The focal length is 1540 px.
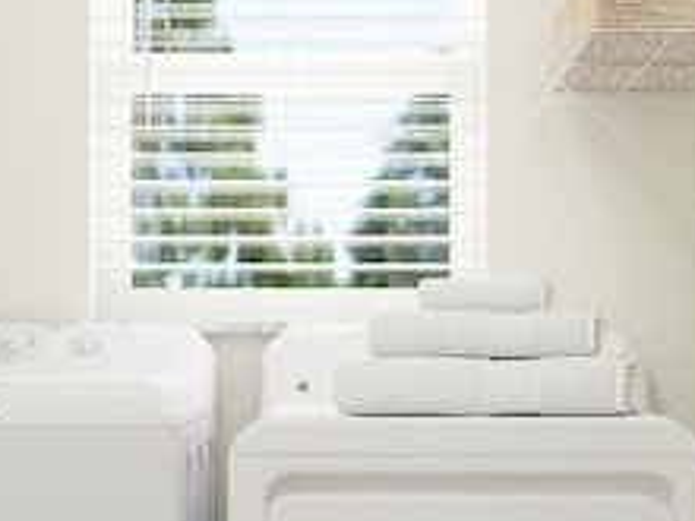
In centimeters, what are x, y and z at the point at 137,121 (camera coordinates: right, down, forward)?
(-39, -26, 288)

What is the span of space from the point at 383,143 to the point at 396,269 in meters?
0.24

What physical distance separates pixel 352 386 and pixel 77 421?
39 cm

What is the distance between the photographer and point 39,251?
278 centimetres

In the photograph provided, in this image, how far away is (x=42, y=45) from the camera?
280 centimetres

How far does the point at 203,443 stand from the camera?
2492mm

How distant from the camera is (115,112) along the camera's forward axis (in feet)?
9.40

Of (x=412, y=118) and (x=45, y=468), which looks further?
(x=412, y=118)

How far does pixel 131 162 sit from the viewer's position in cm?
286

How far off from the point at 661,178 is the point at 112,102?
1.01m

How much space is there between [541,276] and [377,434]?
742 millimetres

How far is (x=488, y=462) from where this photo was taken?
210 centimetres

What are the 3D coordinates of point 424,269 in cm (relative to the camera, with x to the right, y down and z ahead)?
(14, 2, 285)

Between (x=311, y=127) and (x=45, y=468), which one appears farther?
(x=311, y=127)

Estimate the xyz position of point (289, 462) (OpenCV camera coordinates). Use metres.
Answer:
(-0.08, 0.28, 2.11)

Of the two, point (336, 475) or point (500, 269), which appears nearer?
point (336, 475)

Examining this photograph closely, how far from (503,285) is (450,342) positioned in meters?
0.20

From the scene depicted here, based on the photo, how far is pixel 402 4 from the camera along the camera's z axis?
2.87 meters

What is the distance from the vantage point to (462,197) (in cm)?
286

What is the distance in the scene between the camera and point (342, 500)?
2.10 m
